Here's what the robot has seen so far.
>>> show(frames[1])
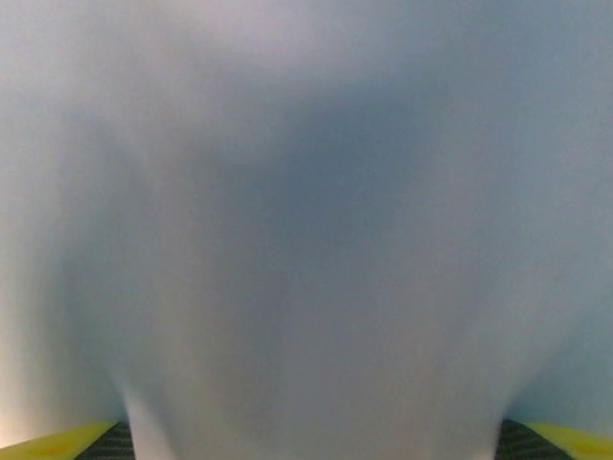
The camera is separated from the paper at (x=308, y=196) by 7.9 cm.
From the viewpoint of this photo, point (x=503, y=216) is 7.8 cm away.
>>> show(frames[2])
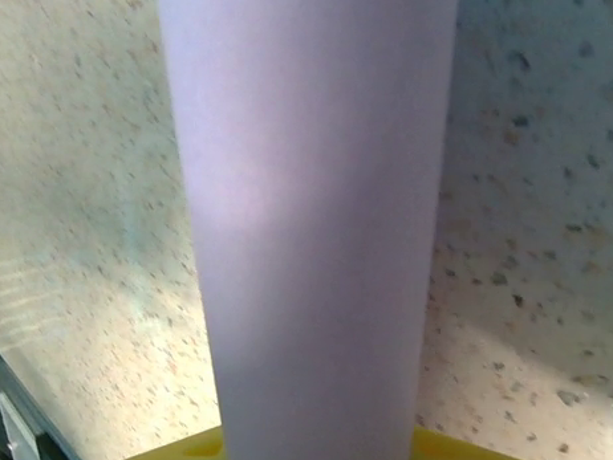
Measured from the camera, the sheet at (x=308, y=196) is 4.2 cm away.
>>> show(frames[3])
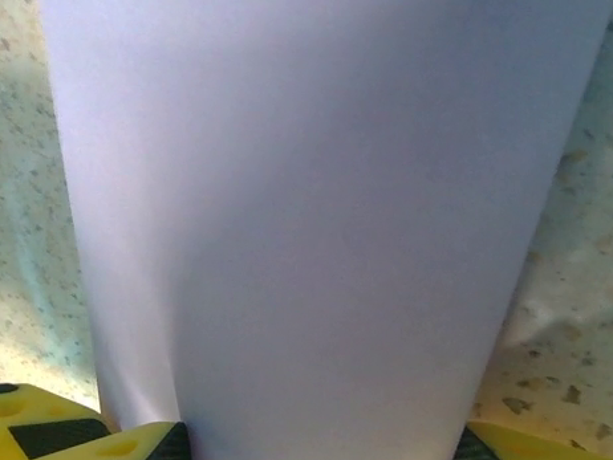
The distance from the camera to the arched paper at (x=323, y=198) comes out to 6.8 cm.
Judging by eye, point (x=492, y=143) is 6.2 cm from the camera.
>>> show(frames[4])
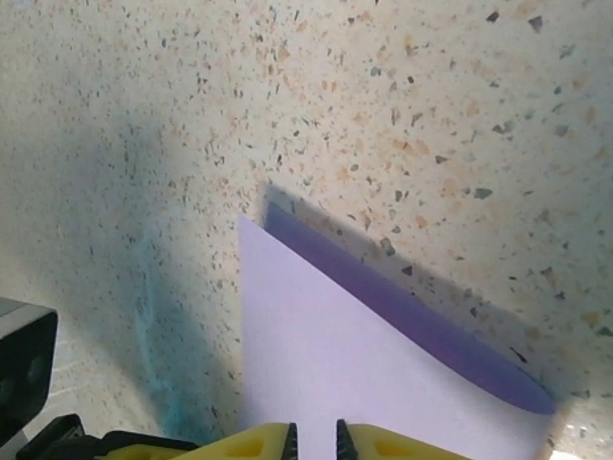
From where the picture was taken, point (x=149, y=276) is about 23.8 cm away.
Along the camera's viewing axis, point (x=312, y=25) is 13.2 cm out.
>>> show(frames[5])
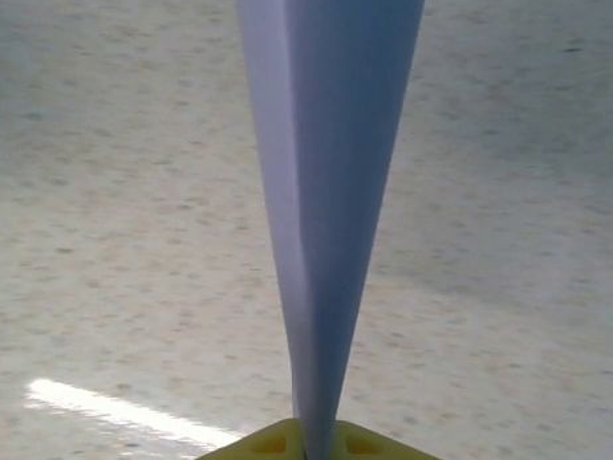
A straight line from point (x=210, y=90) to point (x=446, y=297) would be 16.3 cm long.
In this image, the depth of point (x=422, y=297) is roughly 26.4 cm.
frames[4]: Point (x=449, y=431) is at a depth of 11.7 cm.
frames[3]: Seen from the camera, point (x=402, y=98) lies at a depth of 6.2 cm.
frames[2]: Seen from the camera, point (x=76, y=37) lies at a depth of 23.4 cm.
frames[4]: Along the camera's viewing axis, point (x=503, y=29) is 9.5 cm out.
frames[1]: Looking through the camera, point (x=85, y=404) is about 9.0 cm away.
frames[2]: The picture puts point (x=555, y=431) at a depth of 10.4 cm.
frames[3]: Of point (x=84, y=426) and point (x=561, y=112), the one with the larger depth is point (x=84, y=426).
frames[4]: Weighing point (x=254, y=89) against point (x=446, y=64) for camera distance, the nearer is point (x=446, y=64).
